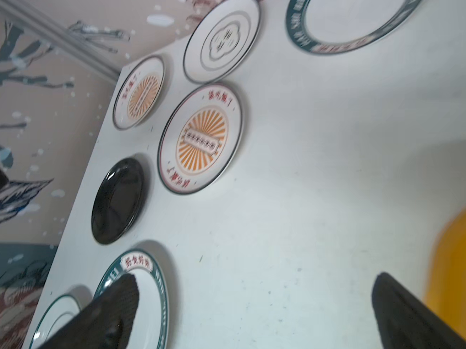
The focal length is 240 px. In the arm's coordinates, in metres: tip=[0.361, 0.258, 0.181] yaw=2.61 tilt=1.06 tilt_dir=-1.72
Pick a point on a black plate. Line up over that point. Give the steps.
Black plate: pixel (118, 202)
Spot straight below the gripper: (353, 281)
Offset right in the image ~ -0.386 m
Offset up in the image ~ 0.122 m
Image right, in the arm's axes = (cos(yaw), sin(yaw)) = (cos(2.61), sin(2.61)) = (-0.862, 0.507)
Image up, in the arm's axes = (-sin(yaw), cos(yaw)) = (-0.507, -0.862)
Move = offset right * image right + offset up * image up = -0.386 * (-0.862, 0.507) + 0.122 * (-0.507, -0.862) = (0.271, -0.301) m
New position = tip + move = (0.361, 0.258) + (0.271, -0.301) = (0.632, -0.043) m
Distance to move = sqrt(0.271**2 + (-0.301)**2) = 0.405 m
Lined up to begin with (within 0.02 m)? 0.405 >= 0.02, so no
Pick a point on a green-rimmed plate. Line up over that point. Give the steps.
Green-rimmed plate: pixel (154, 297)
Spot straight below the gripper: (353, 281)
Offset right in the image ~ -0.273 m
Offset up in the image ~ -0.018 m
Image right, in the arm's axes = (cos(yaw), sin(yaw)) = (cos(2.61), sin(2.61)) = (-0.862, 0.507)
Image up, in the arm's axes = (-sin(yaw), cos(yaw)) = (-0.507, -0.862)
Move = offset right * image right + offset up * image up = -0.273 * (-0.862, 0.507) + (-0.018) * (-0.507, -0.862) = (0.244, -0.123) m
New position = tip + move = (0.361, 0.258) + (0.244, -0.123) = (0.605, 0.135) m
Distance to move = sqrt(0.244**2 + (-0.123)**2) = 0.273 m
Lined up to begin with (within 0.02 m)? 0.273 >= 0.02, so no
